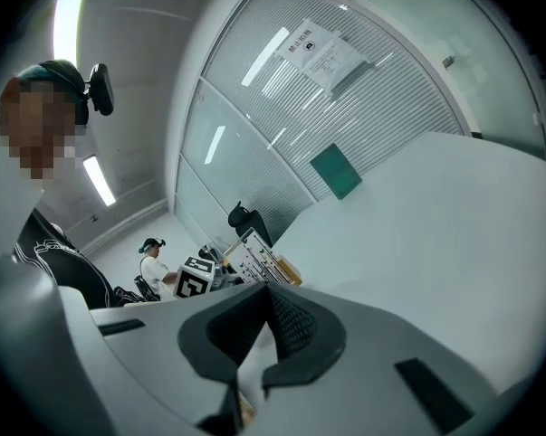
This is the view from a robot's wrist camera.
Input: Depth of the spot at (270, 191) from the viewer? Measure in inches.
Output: ~49.2 inches.
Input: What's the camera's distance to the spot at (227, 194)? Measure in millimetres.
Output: ~1633 millimetres.
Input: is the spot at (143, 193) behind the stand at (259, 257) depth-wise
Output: Yes.
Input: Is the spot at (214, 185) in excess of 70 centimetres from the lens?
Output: Yes.
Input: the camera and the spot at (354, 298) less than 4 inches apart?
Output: No.
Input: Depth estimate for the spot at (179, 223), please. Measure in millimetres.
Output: ~3437 millimetres.
